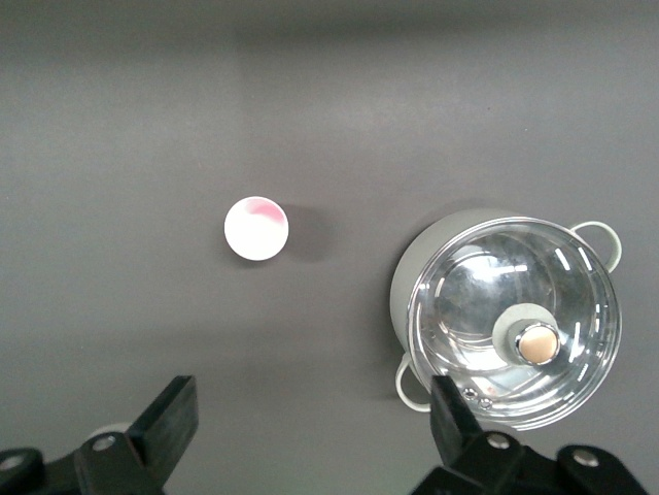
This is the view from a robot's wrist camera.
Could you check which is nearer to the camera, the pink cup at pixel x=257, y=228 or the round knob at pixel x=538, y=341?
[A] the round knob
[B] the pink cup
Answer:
A
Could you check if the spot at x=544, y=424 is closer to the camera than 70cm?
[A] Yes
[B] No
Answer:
A
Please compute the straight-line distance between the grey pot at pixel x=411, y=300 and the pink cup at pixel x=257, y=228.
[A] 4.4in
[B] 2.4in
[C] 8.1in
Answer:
C
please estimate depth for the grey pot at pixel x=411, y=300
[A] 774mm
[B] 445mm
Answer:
B
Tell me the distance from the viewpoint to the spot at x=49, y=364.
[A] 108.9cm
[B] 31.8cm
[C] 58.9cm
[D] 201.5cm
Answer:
C
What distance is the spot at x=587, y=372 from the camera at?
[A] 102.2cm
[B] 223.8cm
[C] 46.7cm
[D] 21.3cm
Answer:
C
